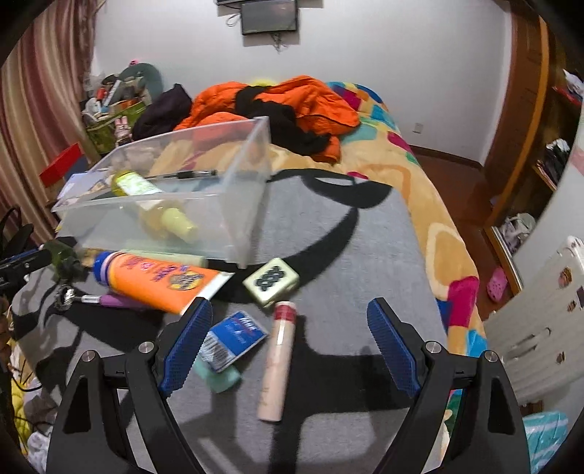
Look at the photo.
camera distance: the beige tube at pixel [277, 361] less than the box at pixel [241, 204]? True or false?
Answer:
true
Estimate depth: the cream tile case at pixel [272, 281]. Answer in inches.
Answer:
roughly 6.4 in
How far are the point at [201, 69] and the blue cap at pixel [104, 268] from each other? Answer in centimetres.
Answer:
roughly 188.2 cm
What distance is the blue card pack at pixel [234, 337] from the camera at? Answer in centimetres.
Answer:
roughly 13.6 cm
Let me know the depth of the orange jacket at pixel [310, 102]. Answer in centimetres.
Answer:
roughly 65.4 cm
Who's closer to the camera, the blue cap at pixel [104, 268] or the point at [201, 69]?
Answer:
the blue cap at pixel [104, 268]
